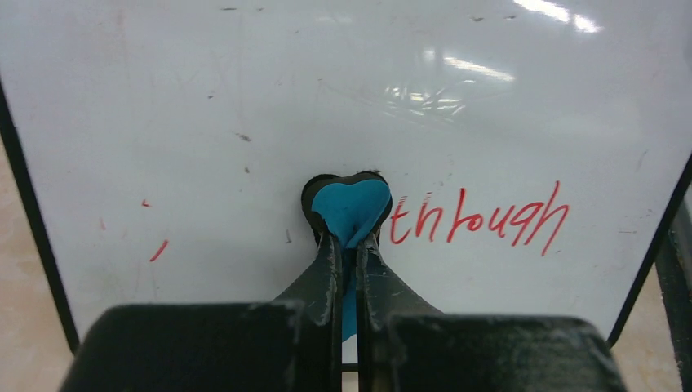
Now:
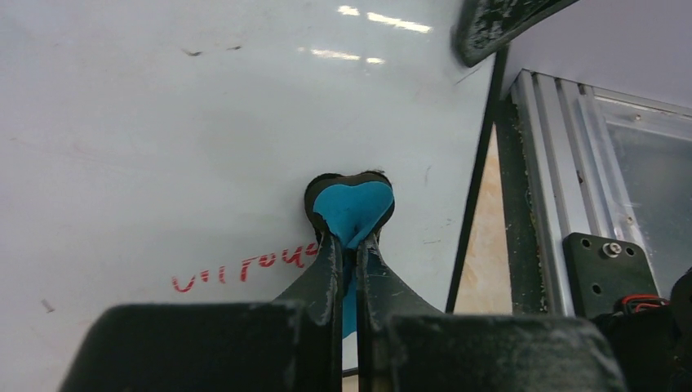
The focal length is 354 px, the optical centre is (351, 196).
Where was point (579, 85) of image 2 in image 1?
out of view
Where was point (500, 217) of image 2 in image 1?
hidden
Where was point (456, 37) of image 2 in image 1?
moved
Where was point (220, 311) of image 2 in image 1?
on the gripper
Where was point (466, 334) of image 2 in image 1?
on the gripper
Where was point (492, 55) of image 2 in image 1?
moved
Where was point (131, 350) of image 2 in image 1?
on the gripper
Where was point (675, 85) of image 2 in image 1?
out of view
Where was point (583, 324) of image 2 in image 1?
on the gripper
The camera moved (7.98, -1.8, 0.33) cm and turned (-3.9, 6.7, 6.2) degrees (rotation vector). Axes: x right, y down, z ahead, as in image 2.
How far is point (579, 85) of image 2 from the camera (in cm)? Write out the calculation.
In image 1: out of view, so can't triangulate
Estimated depth ~ 42.8 cm
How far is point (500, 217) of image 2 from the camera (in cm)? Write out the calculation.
In image 1: hidden, so can't triangulate
Estimated depth ~ 31.1 cm
